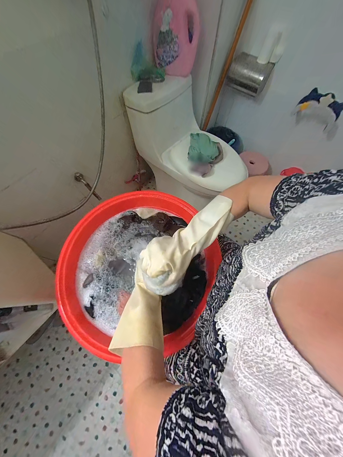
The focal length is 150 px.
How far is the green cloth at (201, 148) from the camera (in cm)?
79.9
